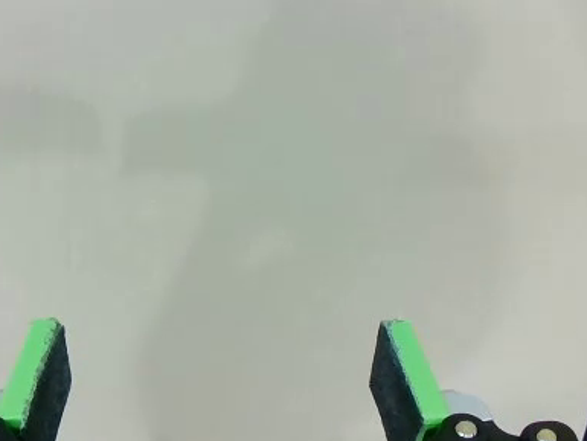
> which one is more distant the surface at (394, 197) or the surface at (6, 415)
The surface at (394, 197).
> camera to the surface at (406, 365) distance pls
115mm.
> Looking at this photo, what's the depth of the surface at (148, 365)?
276mm.
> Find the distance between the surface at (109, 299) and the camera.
267mm.
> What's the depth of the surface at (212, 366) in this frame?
284mm.
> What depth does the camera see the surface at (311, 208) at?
285mm.
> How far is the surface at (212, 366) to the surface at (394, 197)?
133mm.
